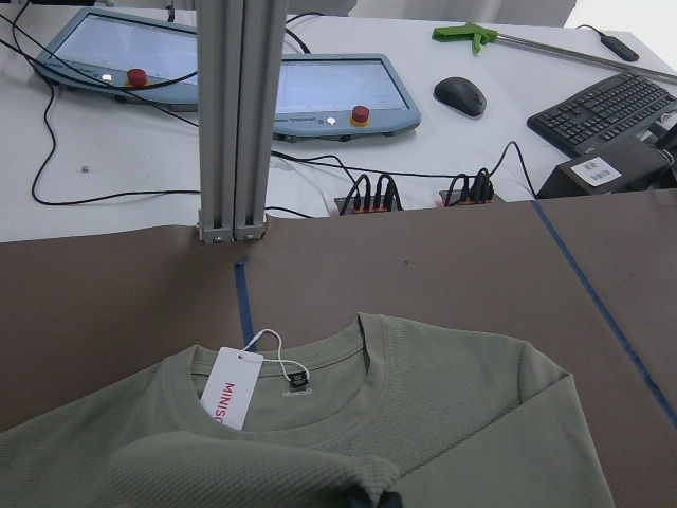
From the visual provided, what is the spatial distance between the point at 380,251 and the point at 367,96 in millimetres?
432

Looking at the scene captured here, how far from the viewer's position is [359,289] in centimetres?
52.2

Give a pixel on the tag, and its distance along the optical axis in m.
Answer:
[232, 388], 0.426 m

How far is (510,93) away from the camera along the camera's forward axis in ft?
3.40

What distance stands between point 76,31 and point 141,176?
1.195ft

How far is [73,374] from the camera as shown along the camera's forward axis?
16.24 inches

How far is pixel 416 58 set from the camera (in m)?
1.06

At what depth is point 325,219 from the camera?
0.58 meters

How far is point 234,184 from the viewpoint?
465 millimetres

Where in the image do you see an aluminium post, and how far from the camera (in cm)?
(238, 116), 41.6 cm

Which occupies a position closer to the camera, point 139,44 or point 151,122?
point 151,122

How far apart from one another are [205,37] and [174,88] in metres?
0.50

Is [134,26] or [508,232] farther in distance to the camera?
[134,26]

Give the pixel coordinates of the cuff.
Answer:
(242, 475)

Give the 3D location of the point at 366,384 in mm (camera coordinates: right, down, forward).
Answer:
(25, 118, 453)

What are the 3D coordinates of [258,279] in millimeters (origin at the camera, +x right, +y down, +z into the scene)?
(-83, 24, 505)

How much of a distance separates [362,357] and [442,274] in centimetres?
14.8

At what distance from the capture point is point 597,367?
512mm

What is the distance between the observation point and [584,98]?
1.04 meters

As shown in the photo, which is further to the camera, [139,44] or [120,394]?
[139,44]
